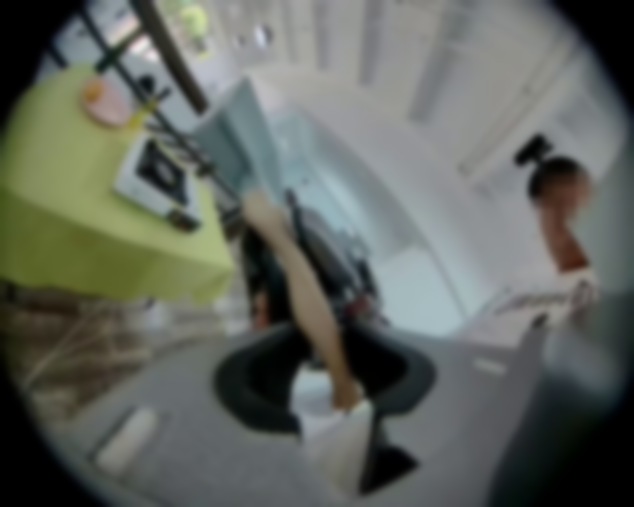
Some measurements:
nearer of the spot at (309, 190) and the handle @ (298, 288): the handle @ (298, 288)
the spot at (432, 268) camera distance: 1.28 meters
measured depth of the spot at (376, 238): 3.27 meters
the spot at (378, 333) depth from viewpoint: 0.08 meters
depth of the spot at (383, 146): 1.60 meters
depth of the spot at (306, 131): 3.20 meters
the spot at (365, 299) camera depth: 0.17 meters
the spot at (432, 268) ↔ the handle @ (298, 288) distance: 1.65 meters
